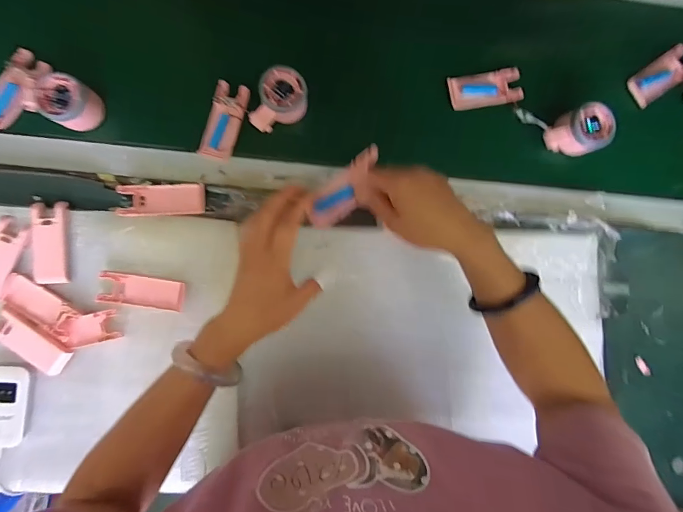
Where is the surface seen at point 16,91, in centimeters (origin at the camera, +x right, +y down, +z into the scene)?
(-42.4, -21.6, 49.4)

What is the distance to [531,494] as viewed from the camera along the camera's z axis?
26.6 centimetres

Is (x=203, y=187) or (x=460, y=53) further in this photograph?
(x=460, y=53)

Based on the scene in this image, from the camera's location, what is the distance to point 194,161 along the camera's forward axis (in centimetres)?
51.6

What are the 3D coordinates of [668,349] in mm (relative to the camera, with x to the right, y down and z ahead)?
(474, 133, 591)

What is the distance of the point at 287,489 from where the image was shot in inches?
12.10

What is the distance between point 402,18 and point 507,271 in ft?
1.643

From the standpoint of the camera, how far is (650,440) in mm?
597

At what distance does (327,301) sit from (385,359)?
0.373ft

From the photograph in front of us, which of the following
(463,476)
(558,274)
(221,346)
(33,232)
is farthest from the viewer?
(558,274)

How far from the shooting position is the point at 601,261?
56.0cm

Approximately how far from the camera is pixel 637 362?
1.953ft

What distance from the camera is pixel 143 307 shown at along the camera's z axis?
0.510m

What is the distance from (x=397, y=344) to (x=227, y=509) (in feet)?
1.055

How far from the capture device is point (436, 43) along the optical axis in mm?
631

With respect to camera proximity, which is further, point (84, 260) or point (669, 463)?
point (669, 463)

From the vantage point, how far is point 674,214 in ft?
1.972

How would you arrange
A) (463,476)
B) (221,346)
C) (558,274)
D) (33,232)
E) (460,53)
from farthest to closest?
1. (460,53)
2. (558,274)
3. (33,232)
4. (221,346)
5. (463,476)

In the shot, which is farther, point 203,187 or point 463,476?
point 203,187

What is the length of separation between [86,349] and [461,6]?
2.383 feet

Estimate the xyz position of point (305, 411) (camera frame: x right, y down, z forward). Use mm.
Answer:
(-49, 206, 548)

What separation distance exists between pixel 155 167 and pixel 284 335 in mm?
285

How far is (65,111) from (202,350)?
1.136 ft
